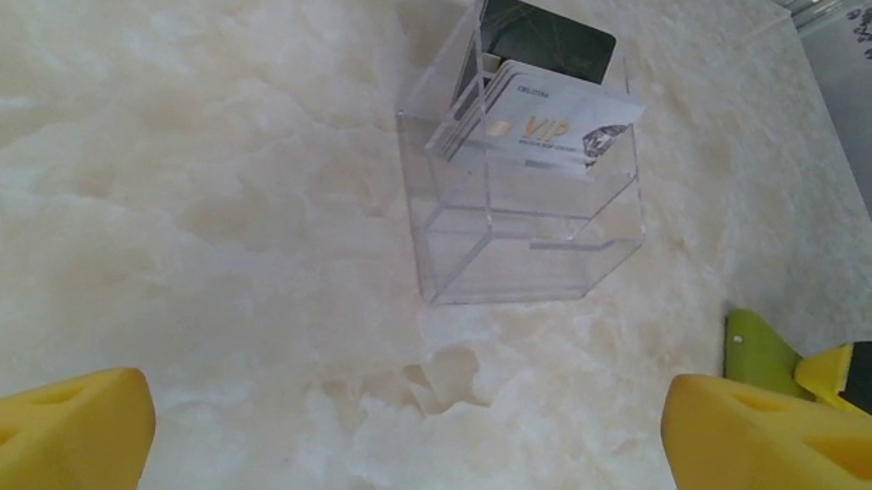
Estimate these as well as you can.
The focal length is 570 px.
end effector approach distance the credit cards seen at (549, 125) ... 17.7 cm
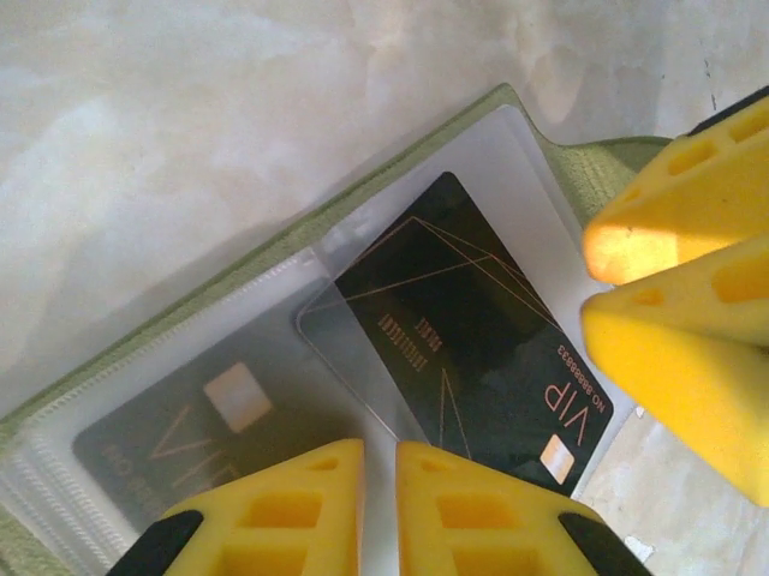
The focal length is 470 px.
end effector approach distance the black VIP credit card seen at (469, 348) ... 3.1 cm
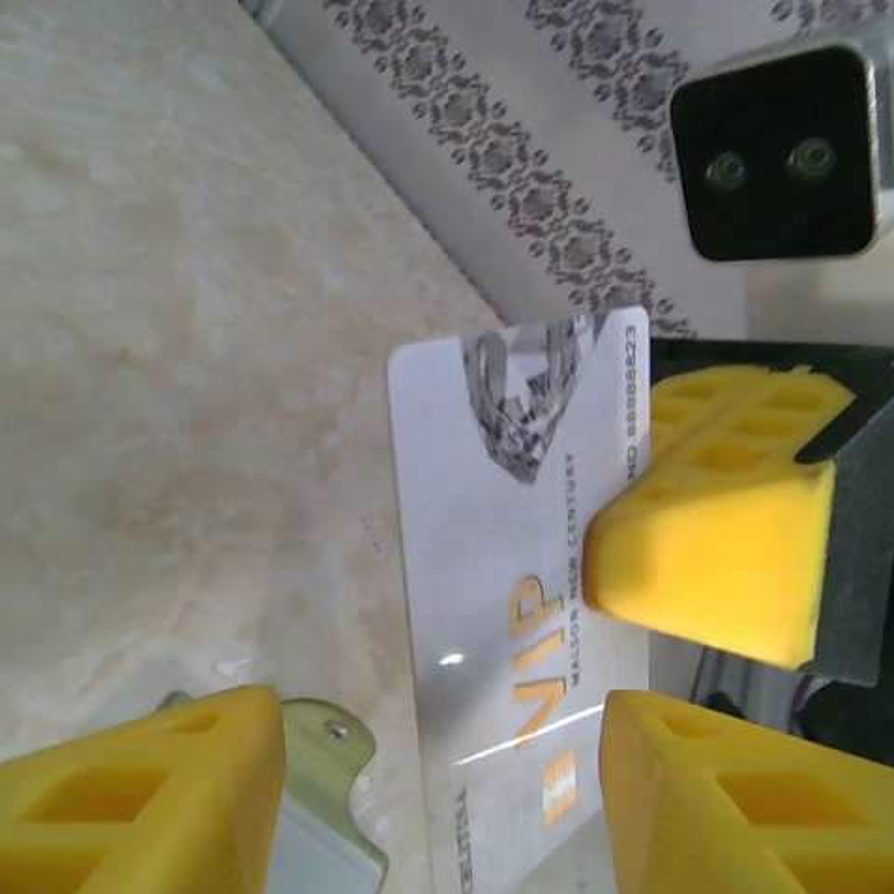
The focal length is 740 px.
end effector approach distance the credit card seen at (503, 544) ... 1.7 cm
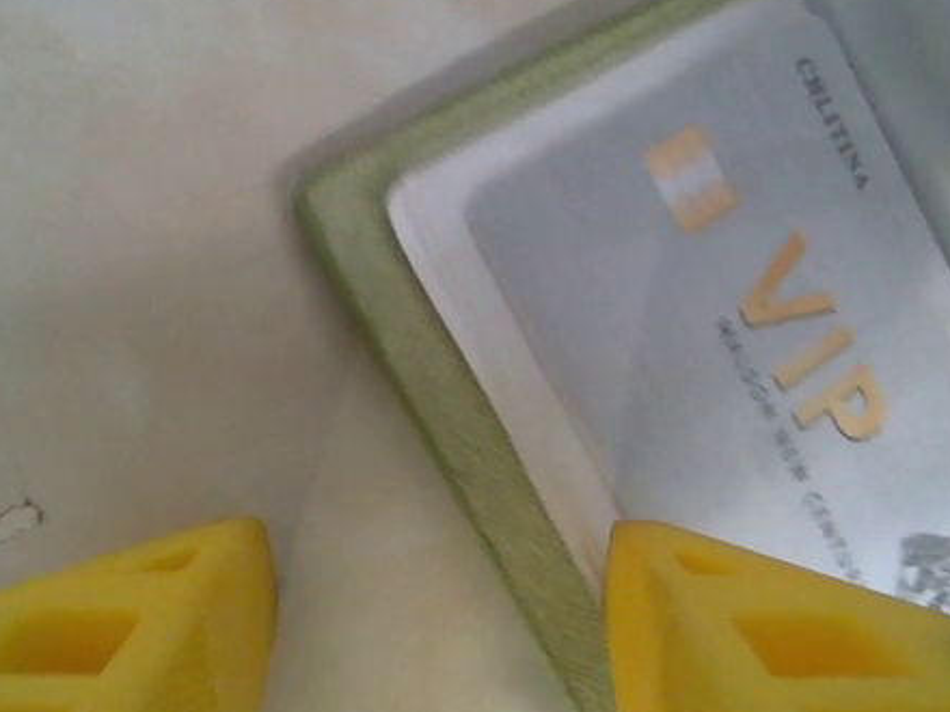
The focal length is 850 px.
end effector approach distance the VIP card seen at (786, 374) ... 2.0 cm
